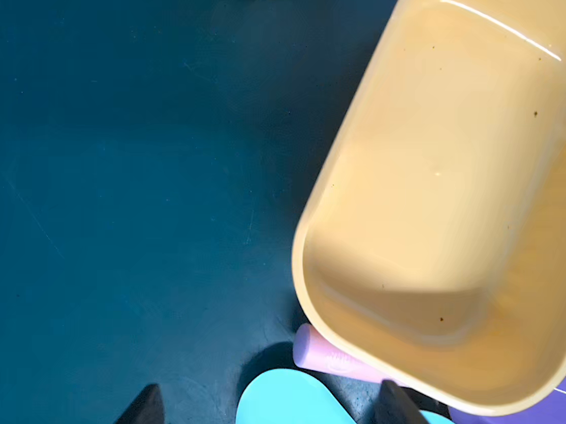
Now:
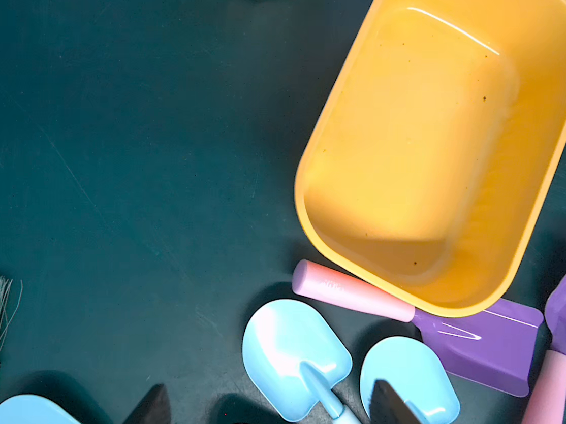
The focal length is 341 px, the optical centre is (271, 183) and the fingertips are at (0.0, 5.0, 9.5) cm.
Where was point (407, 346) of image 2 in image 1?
[430, 420]
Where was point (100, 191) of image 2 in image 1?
[69, 240]
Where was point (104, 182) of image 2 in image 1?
[74, 229]
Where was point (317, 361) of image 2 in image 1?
out of view
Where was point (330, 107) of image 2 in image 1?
[344, 135]
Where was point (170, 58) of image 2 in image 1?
[147, 76]
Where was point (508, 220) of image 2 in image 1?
out of view
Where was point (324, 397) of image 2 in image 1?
out of view
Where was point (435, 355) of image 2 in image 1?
out of view
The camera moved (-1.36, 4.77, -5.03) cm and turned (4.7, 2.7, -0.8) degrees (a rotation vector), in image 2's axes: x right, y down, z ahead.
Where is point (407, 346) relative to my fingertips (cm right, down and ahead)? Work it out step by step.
Same point in image 1: (430, 420)
Lens distortion: small
Without the rotation = (430, 420) rotated by (-4.7, -2.7, 0.8) degrees = (417, 461)
Parallax in y = 461 − 346 = 115 px
Pixels from centre = 461 − 183 = 278 px
Depth = (focal length × move down − pixels from centre × move ahead) / parallax = (341 × 4.77 − 278 × (-5.03)) / 115 = (1626.57 − (-1398.34)) / 115 = 3024.91 / 115 = 26.3 cm
Right of the camera ≈ 10.5 cm
Down from the camera ≈ 11.7 cm
From the fingertips = (right, down, depth) − fingertips = (10.5, 11.7, 26.3) − (0.0, 5.0, 9.5) = (10.5, 6.7, 16.8) cm
If I closed now, would that point be between the fingertips? no
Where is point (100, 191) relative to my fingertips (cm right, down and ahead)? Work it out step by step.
Same point in image 1: (69, 240)
Lens distortion: small
Without the rotation = (69, 240) rotated by (-4.7, -2.7, 0.8) degrees = (42, 268)
Parallax in y = 268 − 191 = 77 px
Pixels from centre = 268 − 183 = 85 px
Depth = (focal length × move down − pixels from centre × move ahead) / parallax = (341 × 4.77 − 85 × (-5.03)) / 77 = (1626.57 − (-427.55)) / 77 = 2054.12 / 77 = 26.7 cm
Right of the camera = (x − centre x) × depth / focal length = (100 − 271) × 26.7 / 341 = -13.4 cm
Down from the camera = (y − centre y) × depth / focal length = (191 − 183) × 26.7 / 341 = 0.6 cm
From the fingertips = (right, down, depth) − fingertips = (-13.4, 0.6, 26.7) − (0.0, 5.0, 9.5) = (-13.4, -4.4, 17.2) cm
If I closed now, would that point be between the fingertips? no
